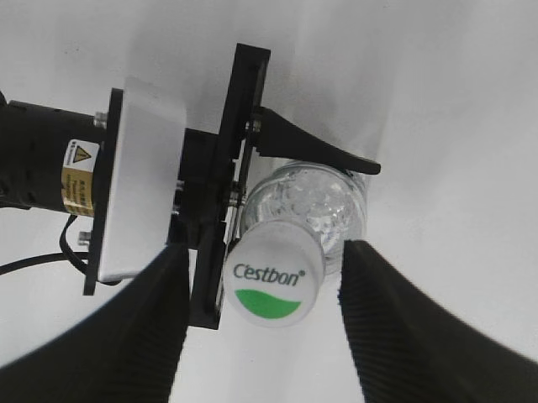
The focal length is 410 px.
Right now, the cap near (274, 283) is 1 centimeter from the gripper tips.
